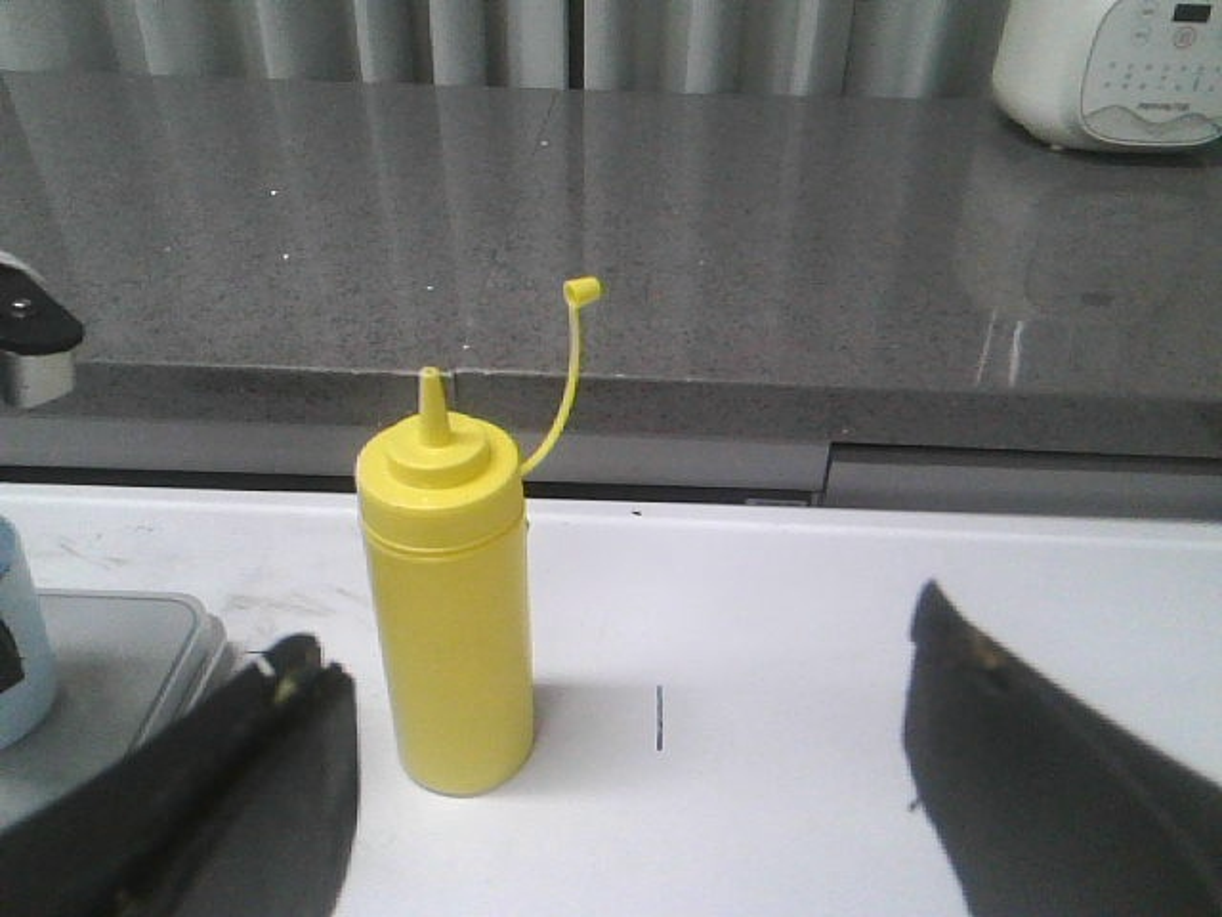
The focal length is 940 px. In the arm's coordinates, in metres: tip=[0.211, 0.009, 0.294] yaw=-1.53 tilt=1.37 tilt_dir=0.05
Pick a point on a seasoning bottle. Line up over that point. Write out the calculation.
Seasoning bottle: pixel (440, 476)
Spot straight below the gripper: below the picture
Gap right in the picture ≈ -0.066 m
Gap up in the picture ≈ 0.192 m
Picture right, in the arm's axes = (cos(yaw), sin(yaw)) = (cos(-1.53), sin(-1.53)) = (0.041, -0.999)
Picture up, in the arm's axes = (-sin(yaw), cos(yaw)) = (0.999, 0.041)
Move = gap right * picture right + gap up * picture up = -0.066 * (0.041, -0.999) + 0.192 * (0.999, 0.041) = (0.189, 0.074) m
Goal = tip + move = (0.211, 0.009) + (0.189, 0.074) = (0.400, 0.083) m
Length of the move = sqrt(0.189^2 + 0.074^2) = 0.203 m
Lined up before the move (within 0.02 m)? 0.203 >= 0.02, so no
